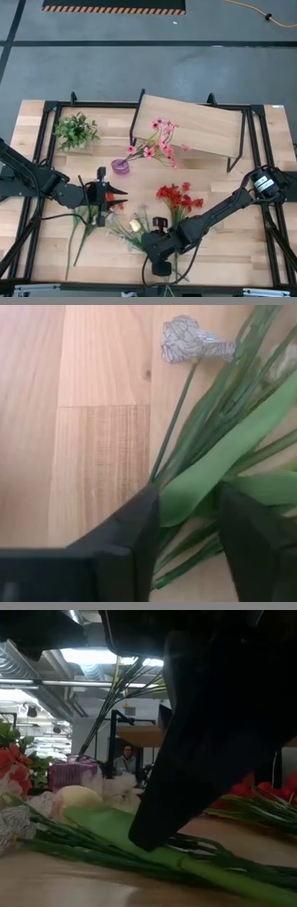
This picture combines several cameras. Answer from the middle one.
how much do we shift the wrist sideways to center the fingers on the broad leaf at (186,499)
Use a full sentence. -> For the fingers to line up with the broad leaf at (186,499), the hand should shift 0.1 inches left.
